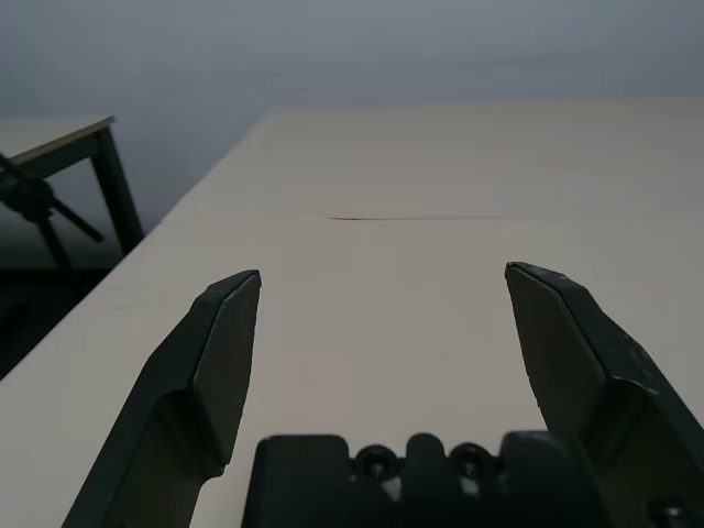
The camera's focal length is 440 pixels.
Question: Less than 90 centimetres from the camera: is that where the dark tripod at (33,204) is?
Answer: Yes

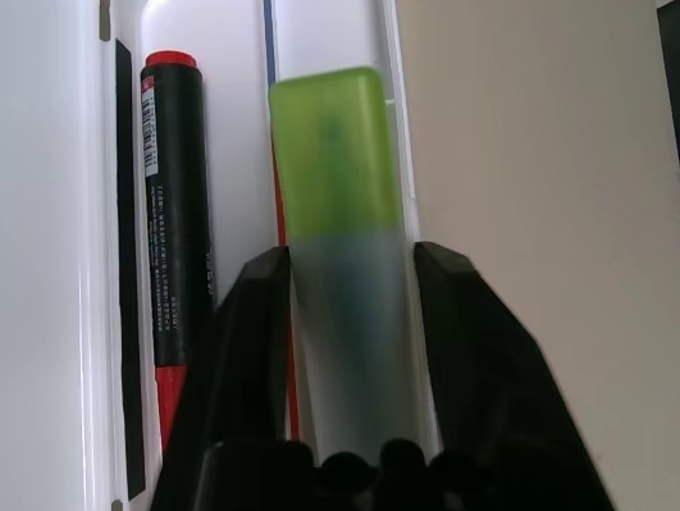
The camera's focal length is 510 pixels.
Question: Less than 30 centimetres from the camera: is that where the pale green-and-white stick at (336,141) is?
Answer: Yes

